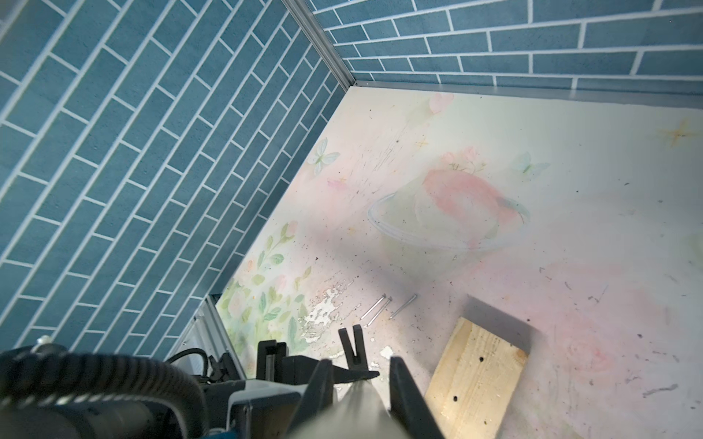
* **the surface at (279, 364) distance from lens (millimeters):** 187
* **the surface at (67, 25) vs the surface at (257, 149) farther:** surface at (257, 149)
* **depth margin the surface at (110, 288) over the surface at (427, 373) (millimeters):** 231
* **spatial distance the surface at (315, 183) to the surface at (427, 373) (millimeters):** 473
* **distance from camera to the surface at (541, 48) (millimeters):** 375
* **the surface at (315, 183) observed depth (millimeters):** 650
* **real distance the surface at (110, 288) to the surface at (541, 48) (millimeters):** 966
